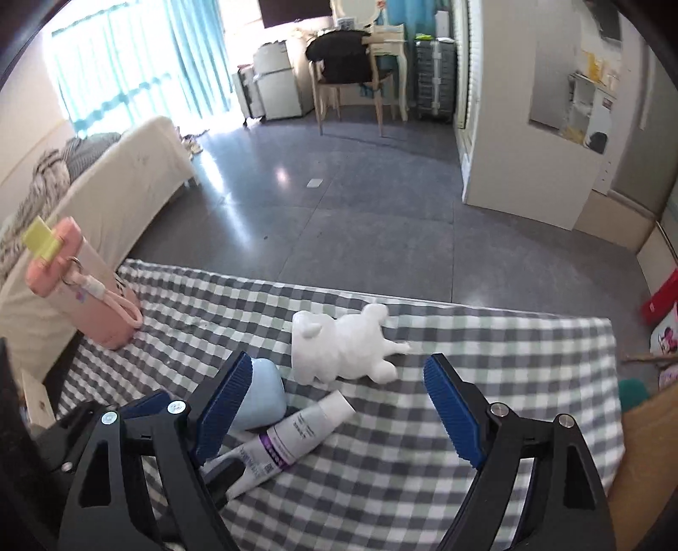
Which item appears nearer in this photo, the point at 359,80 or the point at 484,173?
the point at 484,173

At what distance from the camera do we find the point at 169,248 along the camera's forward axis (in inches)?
45.56

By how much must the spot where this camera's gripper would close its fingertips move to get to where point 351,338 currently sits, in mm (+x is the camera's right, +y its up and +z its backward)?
(7, 2, -42)

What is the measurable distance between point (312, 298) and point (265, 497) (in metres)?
0.159

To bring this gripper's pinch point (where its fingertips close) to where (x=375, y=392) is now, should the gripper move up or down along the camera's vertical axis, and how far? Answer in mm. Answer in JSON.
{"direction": "down", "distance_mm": 36}

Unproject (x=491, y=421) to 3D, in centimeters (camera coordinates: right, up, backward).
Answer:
(4.8, -4.3, -6.4)

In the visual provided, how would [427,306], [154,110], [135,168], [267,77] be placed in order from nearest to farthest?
[427,306] < [135,168] < [267,77] < [154,110]

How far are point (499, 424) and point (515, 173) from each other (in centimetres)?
113.9

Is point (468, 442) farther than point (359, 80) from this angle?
No

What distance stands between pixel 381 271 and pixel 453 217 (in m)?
0.435

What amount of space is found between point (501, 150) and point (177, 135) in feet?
5.751

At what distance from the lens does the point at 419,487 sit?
4.71 inches

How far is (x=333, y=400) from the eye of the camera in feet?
0.505

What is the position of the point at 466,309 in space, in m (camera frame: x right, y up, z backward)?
(0.092, -0.018, -0.173)

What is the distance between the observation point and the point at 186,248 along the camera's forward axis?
3.714 feet

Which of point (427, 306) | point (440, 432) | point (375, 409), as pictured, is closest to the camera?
point (440, 432)

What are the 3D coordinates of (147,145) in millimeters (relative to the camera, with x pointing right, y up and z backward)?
(-1082, 792, -1020)

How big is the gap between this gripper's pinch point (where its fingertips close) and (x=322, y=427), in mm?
55

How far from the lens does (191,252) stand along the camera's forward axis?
1.104 meters

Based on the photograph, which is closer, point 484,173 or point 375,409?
point 375,409

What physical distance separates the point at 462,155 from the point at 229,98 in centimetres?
278.7

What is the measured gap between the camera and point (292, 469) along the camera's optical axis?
0.455 feet

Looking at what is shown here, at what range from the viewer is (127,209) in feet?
3.373

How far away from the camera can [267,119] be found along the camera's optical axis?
215.0cm

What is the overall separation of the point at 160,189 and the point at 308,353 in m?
1.616

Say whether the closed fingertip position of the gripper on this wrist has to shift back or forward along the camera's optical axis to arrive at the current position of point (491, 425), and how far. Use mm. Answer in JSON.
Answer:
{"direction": "back", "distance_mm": 66}

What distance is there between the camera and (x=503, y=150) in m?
0.774
